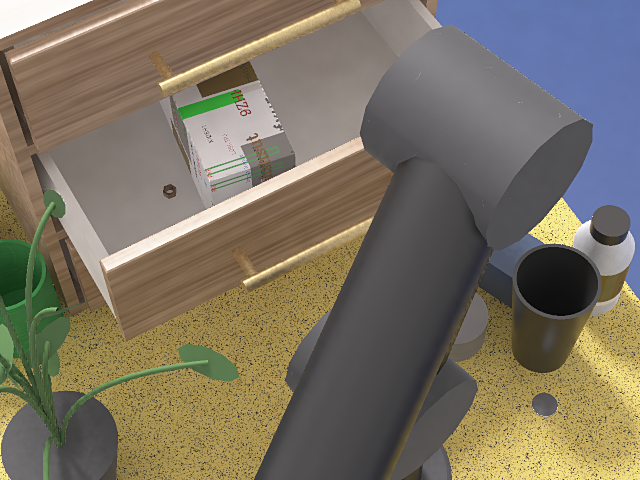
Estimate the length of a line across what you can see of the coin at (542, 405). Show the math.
Physical size ≈ 2.1 cm
Edges: (531, 405), (557, 405)
Size in the image = 557 - 531 = 26 px
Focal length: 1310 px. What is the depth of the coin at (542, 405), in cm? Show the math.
Distance = focal length · physical size / size in the image = 1310 · 2.1 / 26 = 105.8 cm
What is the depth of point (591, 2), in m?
2.378
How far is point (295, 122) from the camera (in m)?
1.062
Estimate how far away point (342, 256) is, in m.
1.135
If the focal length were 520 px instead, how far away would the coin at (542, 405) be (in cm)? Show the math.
Distance = focal length · physical size / size in the image = 520 · 2.1 / 26 = 42.0 cm
